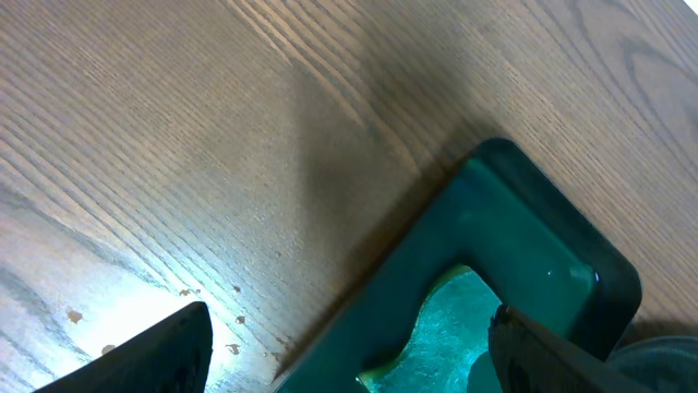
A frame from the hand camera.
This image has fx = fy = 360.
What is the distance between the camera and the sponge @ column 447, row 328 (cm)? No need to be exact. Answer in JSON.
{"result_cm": 25}
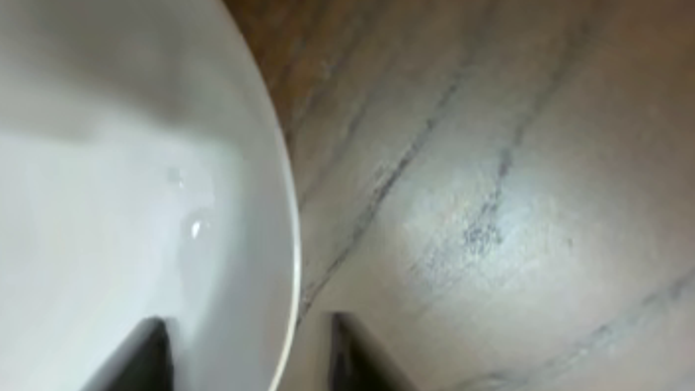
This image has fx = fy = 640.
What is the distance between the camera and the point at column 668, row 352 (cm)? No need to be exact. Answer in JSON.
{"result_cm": 15}
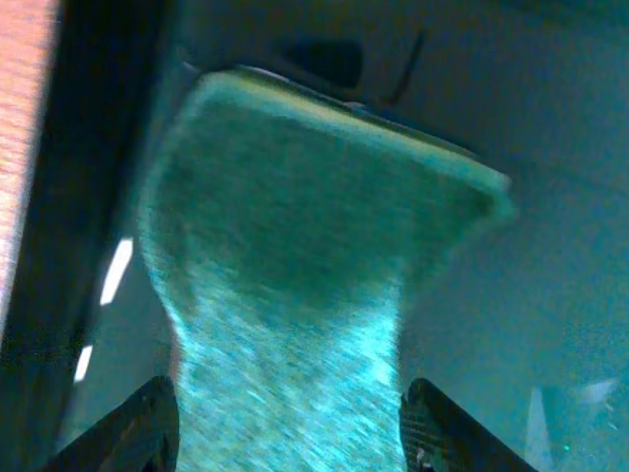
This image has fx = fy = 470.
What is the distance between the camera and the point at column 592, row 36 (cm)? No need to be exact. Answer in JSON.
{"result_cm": 11}
